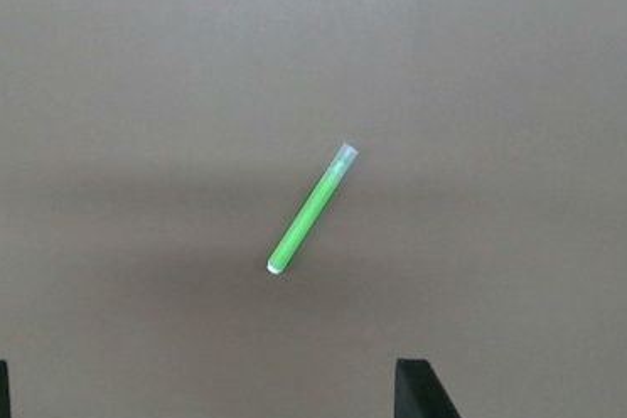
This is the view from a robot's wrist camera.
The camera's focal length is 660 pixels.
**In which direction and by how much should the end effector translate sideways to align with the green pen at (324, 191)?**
right 7.9 cm

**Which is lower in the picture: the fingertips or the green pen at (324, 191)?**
the fingertips

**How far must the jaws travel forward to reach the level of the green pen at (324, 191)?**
roughly 40.2 cm

